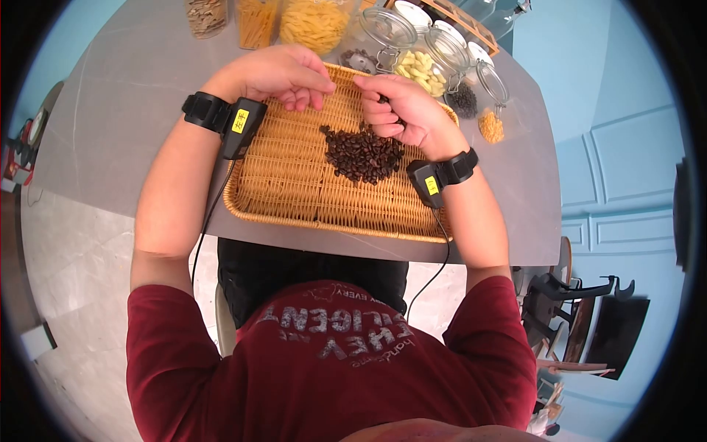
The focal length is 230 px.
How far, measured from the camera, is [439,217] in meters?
0.374

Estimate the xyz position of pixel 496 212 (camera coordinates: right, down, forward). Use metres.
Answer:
(0.219, -0.004, 0.274)

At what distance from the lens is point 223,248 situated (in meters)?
0.471

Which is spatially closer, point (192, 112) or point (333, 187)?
point (192, 112)

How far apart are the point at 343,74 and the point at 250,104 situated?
182mm

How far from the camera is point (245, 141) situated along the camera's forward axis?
218mm

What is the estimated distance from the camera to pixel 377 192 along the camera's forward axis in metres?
0.346

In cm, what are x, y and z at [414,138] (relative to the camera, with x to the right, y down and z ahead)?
(8.9, -9.9, 27.3)

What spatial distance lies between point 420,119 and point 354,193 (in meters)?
0.145

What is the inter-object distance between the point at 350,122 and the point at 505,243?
31.2 cm

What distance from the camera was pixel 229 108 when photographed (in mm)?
201

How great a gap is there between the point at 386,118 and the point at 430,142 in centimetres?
6.5

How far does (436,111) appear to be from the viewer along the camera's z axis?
237mm

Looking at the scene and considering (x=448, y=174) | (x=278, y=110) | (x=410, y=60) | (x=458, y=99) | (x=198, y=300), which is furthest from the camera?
(x=198, y=300)

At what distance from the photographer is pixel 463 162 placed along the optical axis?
25.4cm

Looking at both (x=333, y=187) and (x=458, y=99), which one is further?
(x=458, y=99)

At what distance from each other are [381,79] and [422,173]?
0.127 m

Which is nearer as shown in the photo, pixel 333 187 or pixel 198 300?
pixel 333 187

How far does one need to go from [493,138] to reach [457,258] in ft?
0.997

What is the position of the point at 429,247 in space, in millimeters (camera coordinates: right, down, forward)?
(141, 54, 363)

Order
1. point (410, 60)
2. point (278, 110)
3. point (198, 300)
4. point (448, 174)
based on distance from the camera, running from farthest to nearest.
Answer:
point (198, 300)
point (410, 60)
point (278, 110)
point (448, 174)

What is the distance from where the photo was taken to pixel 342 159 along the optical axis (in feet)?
1.058

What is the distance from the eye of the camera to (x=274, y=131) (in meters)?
0.302
